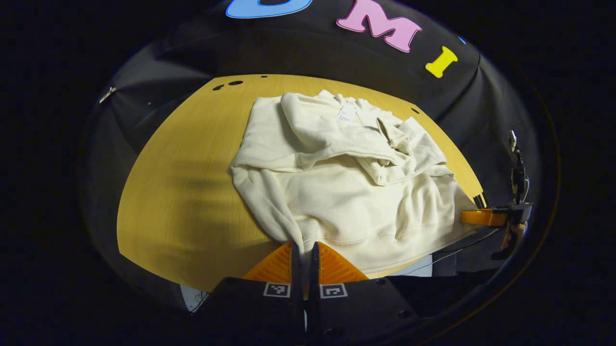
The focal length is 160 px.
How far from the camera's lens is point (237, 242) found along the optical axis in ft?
0.50

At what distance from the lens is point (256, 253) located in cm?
14.9

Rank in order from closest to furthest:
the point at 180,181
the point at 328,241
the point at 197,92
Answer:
the point at 328,241 < the point at 180,181 < the point at 197,92

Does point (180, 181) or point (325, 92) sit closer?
point (180, 181)

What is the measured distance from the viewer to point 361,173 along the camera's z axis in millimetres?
226

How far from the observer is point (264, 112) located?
0.30m

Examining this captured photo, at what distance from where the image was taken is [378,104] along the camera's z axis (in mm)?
515

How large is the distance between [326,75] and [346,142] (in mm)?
565

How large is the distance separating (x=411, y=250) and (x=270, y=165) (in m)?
0.25

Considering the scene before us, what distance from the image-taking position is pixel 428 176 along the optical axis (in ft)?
0.77

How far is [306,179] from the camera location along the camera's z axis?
0.21 meters

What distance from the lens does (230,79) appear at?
0.46 metres

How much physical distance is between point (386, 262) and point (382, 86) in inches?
31.77

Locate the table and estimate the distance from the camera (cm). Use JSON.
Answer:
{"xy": [183, 182], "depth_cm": 18.5}

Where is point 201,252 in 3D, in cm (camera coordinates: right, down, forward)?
(-12.9, 10.7, 13.4)

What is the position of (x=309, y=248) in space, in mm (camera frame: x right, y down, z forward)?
(3, 80, 134)

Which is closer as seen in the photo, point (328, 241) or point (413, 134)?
point (328, 241)

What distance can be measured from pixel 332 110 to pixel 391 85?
0.54 m
